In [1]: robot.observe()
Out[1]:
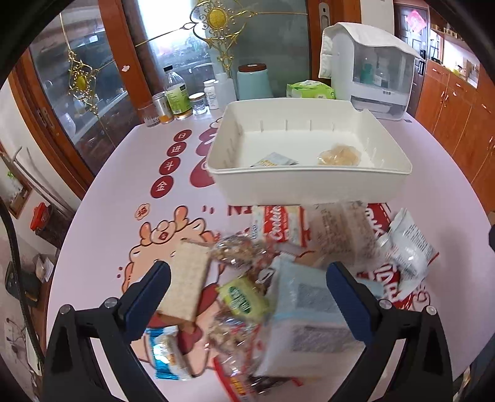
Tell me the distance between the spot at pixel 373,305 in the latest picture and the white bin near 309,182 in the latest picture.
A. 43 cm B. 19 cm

B

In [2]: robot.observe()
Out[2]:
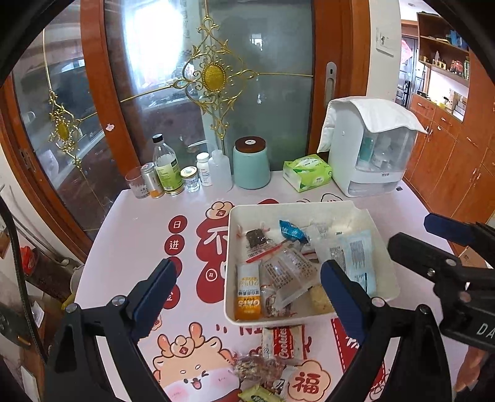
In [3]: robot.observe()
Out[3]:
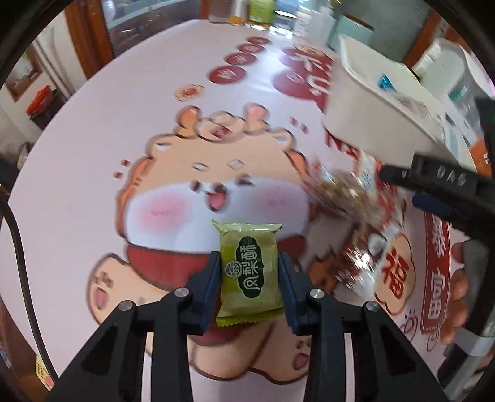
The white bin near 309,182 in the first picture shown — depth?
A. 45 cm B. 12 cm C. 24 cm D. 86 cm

C

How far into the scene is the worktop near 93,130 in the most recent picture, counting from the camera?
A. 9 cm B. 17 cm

B

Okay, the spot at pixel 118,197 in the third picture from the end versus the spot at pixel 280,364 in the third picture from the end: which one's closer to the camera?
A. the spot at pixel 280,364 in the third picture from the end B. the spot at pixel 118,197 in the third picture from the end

A

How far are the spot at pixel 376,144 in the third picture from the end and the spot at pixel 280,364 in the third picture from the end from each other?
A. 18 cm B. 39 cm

B

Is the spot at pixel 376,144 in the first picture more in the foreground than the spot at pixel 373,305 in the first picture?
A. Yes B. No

B

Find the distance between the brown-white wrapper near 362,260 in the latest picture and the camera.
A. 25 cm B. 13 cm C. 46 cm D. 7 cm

B

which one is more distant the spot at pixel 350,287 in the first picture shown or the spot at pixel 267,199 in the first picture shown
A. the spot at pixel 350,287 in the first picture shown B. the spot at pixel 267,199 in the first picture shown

B

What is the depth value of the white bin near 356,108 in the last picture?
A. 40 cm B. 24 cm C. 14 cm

C

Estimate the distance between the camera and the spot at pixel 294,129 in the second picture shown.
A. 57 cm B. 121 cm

A

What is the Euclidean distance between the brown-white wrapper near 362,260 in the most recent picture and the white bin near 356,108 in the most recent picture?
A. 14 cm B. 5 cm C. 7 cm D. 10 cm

A

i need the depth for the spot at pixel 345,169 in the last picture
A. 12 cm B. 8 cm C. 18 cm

C

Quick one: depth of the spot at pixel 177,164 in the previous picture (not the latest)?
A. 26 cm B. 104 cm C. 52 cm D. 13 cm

C

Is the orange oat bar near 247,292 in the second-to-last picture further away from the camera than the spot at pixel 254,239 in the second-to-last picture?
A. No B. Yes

A

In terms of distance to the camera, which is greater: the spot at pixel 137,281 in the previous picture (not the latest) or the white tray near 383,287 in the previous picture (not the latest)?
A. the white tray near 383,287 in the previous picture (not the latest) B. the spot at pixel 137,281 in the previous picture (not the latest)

B

